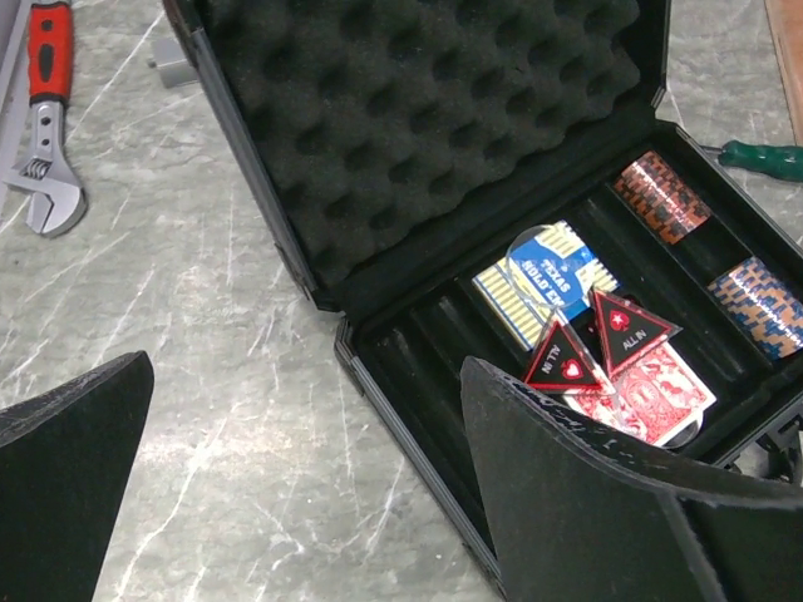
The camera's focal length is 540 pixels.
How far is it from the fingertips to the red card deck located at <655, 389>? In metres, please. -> 0.326
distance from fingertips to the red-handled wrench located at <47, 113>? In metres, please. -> 0.423
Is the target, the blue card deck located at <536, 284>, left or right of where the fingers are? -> right
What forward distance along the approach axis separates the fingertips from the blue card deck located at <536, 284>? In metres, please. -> 0.180
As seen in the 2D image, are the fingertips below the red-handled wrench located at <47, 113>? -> yes
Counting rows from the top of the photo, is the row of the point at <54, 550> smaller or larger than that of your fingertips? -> larger
